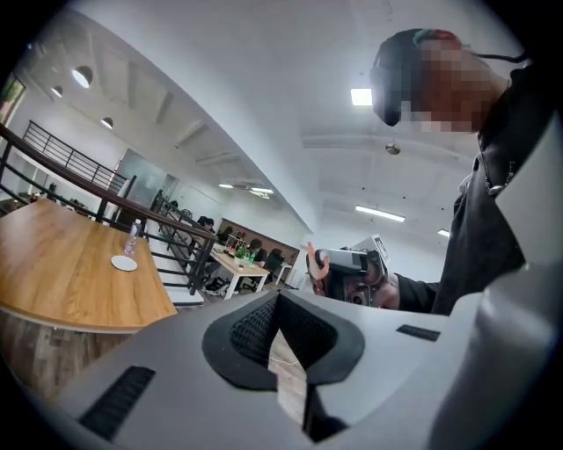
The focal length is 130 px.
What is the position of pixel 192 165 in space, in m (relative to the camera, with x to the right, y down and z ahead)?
(-4.026, -2.734, 5.214)

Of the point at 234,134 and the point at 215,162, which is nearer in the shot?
the point at 234,134

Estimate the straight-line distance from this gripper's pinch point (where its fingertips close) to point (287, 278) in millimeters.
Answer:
4531

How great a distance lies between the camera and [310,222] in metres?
3.67

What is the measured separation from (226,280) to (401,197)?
163.87 inches

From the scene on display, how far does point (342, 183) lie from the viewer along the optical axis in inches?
120.58

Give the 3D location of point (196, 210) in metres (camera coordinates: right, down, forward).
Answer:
(-3.908, -0.668, 5.683)

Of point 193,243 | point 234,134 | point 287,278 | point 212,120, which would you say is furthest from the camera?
point 287,278

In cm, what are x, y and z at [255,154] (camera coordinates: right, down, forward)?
(-31.5, -93.5, 162.7)

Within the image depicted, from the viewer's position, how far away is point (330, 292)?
8.24 inches

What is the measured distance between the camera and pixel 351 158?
2.29 m

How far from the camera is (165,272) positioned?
1109 millimetres

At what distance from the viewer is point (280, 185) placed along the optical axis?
220.4cm

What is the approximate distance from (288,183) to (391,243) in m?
3.24

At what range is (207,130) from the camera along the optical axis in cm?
324.3

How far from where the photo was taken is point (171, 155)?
4.40 metres

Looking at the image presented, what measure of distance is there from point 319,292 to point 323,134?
2.65 meters

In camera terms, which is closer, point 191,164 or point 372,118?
point 372,118

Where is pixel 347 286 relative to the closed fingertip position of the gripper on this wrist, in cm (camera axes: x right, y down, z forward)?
(11.8, 6.2, 10.9)

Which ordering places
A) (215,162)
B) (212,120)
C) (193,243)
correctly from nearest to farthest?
1. (212,120)
2. (193,243)
3. (215,162)

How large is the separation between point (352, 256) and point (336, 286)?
0.209ft

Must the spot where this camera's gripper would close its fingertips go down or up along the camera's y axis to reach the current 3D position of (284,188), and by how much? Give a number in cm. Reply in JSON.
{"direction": "up", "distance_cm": 70.1}

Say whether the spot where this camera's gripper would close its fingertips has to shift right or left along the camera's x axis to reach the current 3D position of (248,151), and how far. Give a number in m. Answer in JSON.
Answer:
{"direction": "left", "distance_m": 0.395}

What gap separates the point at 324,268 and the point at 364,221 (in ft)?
13.75

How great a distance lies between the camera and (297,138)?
88.44 inches

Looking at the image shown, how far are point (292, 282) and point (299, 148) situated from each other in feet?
12.53
